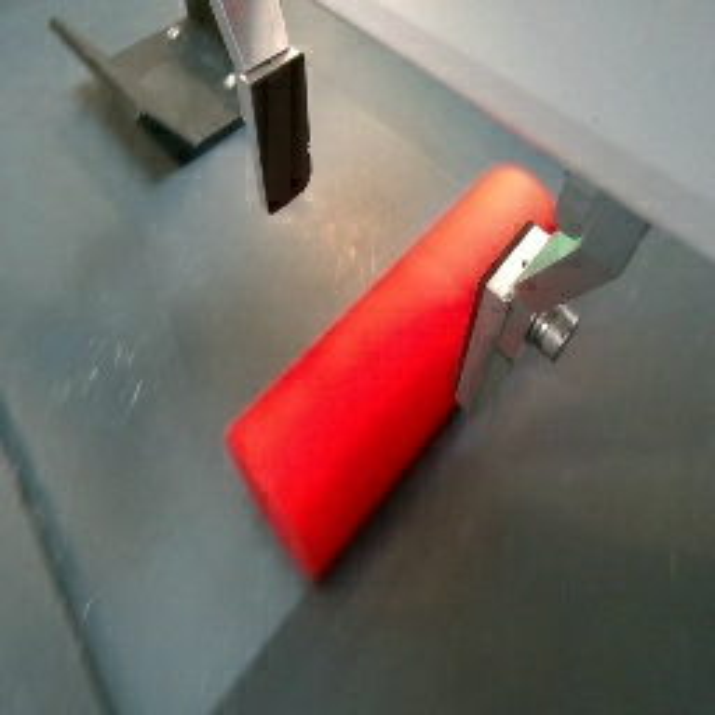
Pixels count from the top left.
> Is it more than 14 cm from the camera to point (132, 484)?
yes
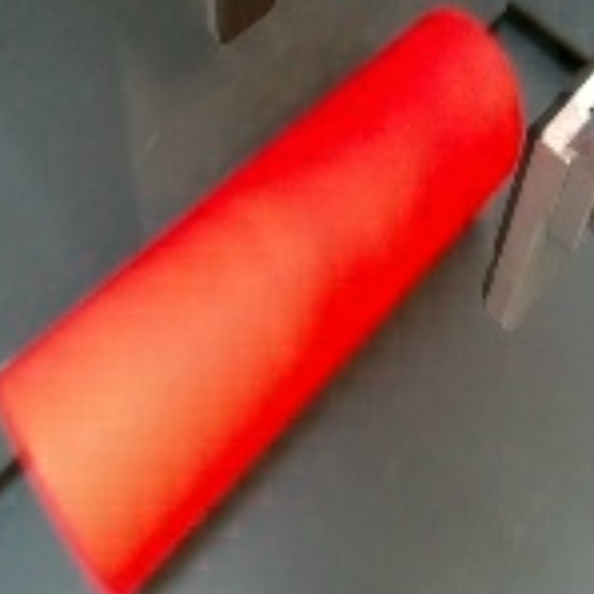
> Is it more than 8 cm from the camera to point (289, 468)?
yes
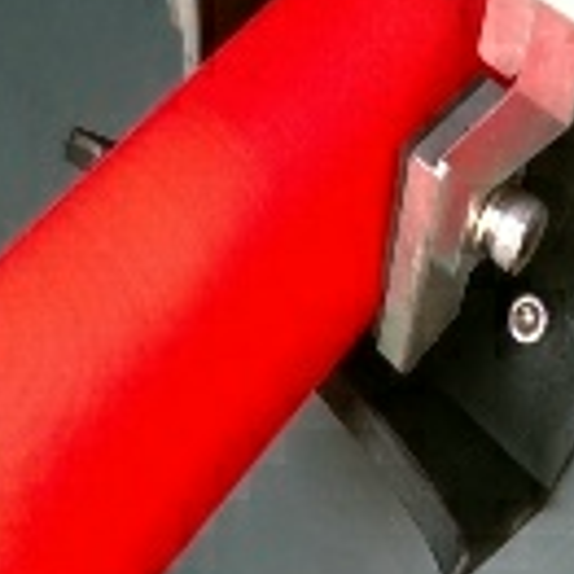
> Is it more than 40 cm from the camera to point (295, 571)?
no
